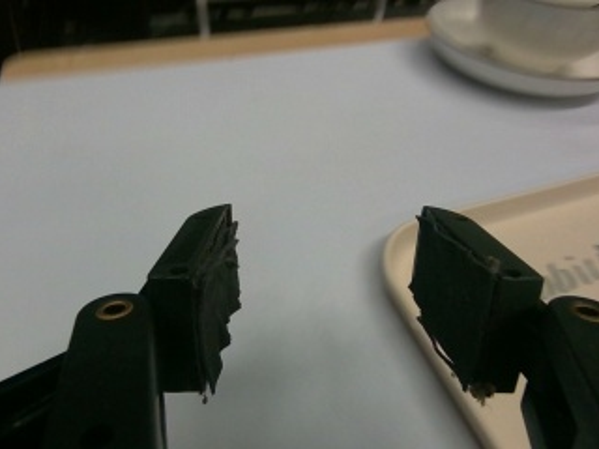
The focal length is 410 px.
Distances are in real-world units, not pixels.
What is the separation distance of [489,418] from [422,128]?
0.212m

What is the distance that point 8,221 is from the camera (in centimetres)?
22.2

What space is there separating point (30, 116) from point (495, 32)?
1.201 ft

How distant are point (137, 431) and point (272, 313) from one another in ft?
0.466

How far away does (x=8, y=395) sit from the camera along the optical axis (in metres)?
0.062

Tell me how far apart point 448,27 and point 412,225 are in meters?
0.277

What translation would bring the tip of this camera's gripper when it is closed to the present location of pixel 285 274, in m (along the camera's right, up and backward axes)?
(-0.014, -0.017, -0.091)

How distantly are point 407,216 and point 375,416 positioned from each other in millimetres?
118

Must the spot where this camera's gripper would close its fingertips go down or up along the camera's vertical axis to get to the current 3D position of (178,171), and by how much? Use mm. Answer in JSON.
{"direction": "up", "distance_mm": 42}

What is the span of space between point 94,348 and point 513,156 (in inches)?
11.70

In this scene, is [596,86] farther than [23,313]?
Yes

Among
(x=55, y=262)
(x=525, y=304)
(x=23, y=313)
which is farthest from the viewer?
(x=55, y=262)

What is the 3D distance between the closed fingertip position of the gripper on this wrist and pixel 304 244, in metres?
0.106

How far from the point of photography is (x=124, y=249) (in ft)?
0.694

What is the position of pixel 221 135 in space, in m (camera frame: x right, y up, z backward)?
(-0.056, 0.064, -0.289)

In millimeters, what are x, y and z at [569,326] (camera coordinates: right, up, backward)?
(44, -17, -67)

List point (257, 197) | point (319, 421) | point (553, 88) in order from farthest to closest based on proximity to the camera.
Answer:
point (553, 88)
point (257, 197)
point (319, 421)

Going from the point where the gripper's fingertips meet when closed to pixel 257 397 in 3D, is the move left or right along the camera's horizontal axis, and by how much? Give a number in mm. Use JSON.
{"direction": "left", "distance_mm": 23}

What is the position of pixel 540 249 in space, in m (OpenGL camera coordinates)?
(0.129, -0.014, -0.220)

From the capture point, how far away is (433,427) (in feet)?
0.512

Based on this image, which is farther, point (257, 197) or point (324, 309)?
point (257, 197)

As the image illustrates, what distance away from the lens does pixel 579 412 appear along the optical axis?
0.056 meters

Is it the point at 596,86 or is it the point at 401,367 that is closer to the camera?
the point at 401,367

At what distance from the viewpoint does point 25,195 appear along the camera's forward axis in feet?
0.778

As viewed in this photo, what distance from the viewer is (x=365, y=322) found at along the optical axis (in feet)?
0.615

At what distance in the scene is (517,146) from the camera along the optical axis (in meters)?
0.296

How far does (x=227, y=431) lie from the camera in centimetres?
15.2
